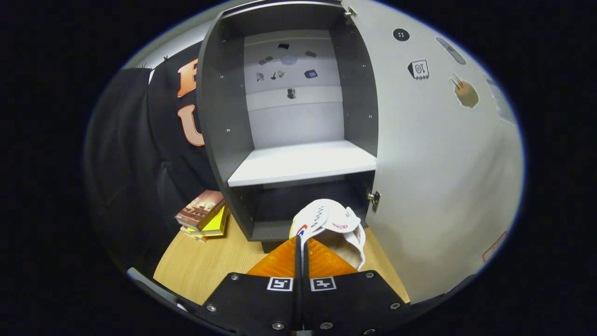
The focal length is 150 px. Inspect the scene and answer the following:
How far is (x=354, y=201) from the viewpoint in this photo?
46.3cm

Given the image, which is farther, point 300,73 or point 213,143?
point 300,73

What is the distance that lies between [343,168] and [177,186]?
102.0 cm

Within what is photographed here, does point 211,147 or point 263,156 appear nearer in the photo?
point 211,147

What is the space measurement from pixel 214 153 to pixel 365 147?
0.371 m

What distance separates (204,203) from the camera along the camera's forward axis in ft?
1.748

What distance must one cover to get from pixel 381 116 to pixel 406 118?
0.075m

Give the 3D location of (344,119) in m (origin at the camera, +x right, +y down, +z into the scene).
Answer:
(0.151, -0.228, 0.506)

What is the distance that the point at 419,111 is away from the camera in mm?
151

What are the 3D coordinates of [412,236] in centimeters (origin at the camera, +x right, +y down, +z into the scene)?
(20.0, 13.1, 20.4)

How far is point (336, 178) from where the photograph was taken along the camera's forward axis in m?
0.592

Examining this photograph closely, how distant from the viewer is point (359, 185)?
0.446 m

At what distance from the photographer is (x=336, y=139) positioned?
55.0 cm

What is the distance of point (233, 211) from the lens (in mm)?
307

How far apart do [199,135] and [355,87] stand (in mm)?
802

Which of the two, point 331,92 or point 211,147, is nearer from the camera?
point 211,147

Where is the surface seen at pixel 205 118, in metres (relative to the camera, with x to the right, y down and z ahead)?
(-0.180, -0.118, 0.223)

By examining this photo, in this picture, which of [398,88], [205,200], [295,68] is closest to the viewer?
[398,88]

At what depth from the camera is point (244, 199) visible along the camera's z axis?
1.242 ft

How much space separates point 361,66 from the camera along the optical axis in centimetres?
26.5

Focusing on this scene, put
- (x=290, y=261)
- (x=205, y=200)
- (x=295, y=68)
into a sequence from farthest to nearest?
1. (x=205, y=200)
2. (x=295, y=68)
3. (x=290, y=261)

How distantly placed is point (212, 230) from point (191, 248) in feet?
0.574

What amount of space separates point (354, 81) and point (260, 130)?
367mm
